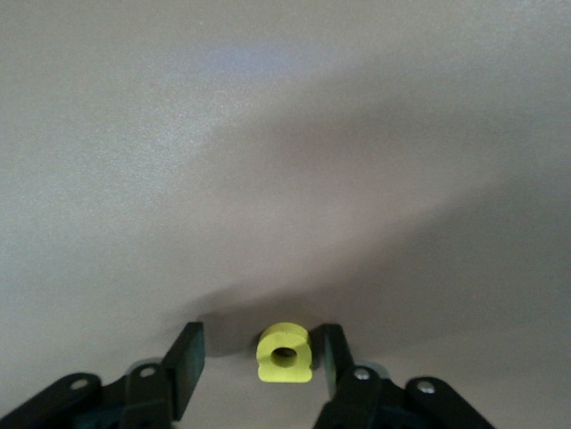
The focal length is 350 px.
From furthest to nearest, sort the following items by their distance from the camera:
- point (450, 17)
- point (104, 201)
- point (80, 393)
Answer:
point (104, 201), point (450, 17), point (80, 393)

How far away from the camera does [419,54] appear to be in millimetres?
126

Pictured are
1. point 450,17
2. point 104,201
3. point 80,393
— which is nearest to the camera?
point 80,393

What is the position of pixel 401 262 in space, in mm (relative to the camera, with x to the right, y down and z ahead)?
(47, 19, 143)

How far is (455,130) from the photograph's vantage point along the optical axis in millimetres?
130

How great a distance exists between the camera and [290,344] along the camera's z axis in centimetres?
14.6

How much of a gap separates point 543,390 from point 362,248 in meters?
0.104

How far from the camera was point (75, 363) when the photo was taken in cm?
16.7

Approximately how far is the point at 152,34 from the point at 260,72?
0.145 ft

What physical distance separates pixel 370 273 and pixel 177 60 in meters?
0.115

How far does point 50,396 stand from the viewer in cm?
9.9

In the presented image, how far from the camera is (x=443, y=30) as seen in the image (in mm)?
123

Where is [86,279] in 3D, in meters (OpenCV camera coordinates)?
(-0.092, 0.029, 0.156)

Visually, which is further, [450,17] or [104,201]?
[104,201]

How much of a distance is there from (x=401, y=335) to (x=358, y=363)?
23 mm

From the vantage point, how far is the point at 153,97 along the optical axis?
0.136m

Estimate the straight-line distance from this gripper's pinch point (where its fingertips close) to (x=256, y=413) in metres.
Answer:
0.036

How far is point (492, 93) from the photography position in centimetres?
12.7

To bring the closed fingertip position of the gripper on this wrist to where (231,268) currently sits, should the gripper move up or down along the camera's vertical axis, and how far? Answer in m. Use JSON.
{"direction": "up", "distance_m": 0.037}

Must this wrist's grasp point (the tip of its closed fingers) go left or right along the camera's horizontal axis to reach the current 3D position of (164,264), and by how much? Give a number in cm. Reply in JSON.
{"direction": "left", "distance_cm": 4.3}

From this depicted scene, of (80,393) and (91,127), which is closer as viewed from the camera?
(80,393)

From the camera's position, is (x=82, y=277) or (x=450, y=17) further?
(x=82, y=277)

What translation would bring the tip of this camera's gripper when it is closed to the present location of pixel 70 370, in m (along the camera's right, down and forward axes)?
(-0.096, 0.016, 0.004)

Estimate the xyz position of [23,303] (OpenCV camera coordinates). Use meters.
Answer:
(-0.125, 0.041, 0.162)

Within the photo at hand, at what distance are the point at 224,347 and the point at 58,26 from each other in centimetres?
14.9

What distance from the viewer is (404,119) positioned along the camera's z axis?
0.131 meters

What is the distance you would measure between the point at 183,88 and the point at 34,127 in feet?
0.218
